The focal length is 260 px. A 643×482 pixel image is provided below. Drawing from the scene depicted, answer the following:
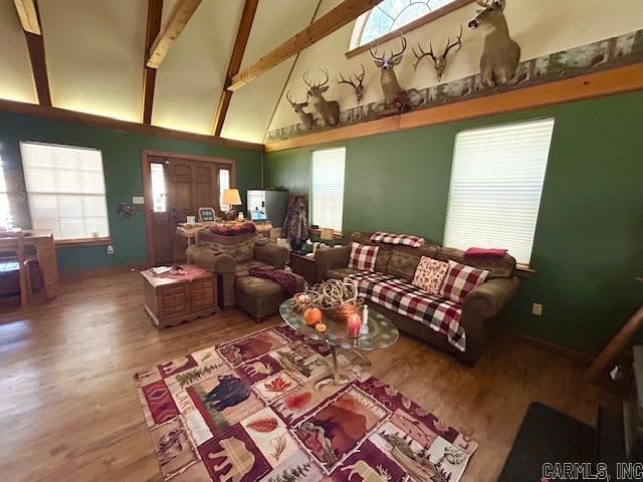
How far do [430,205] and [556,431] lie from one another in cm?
240

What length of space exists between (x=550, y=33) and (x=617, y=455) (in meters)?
3.28

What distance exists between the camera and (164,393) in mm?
1869

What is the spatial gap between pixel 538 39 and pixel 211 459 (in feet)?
13.9

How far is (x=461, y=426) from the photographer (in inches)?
66.6

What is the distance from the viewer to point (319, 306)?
206 centimetres

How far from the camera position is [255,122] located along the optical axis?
5.64m

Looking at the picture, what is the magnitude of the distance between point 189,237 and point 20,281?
2.14 m

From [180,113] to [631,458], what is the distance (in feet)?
21.0

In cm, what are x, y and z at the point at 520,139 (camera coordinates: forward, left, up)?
(267, -204, 104)

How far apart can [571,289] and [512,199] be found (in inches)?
39.6

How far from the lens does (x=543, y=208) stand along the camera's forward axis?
2559mm

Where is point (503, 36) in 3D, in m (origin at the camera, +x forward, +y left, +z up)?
(2.49, -1.73, 1.94)

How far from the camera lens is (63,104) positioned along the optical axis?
3951 mm

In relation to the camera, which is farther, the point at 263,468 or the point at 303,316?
the point at 303,316

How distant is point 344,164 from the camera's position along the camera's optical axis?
4.44 meters

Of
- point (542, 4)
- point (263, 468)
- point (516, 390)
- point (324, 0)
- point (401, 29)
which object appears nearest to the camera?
point (263, 468)

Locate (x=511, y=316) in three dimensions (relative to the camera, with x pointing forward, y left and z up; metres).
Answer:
(2.81, -2.04, -0.81)

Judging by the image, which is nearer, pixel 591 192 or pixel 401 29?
pixel 591 192

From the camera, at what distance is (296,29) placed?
448cm

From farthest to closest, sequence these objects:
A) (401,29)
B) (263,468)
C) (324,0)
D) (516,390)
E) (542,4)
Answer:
(324,0) > (401,29) > (542,4) > (516,390) > (263,468)

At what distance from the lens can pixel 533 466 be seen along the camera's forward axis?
4.73 ft

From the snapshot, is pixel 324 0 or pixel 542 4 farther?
pixel 324 0
